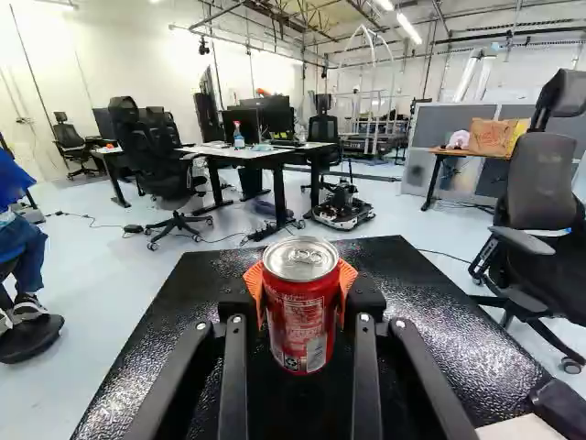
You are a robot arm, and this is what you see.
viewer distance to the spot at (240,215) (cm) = 264.4
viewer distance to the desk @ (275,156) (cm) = 184.7
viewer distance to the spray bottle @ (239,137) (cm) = 199.2
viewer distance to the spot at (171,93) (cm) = 505.3
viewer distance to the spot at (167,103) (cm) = 507.0
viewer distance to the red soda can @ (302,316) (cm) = 14.9
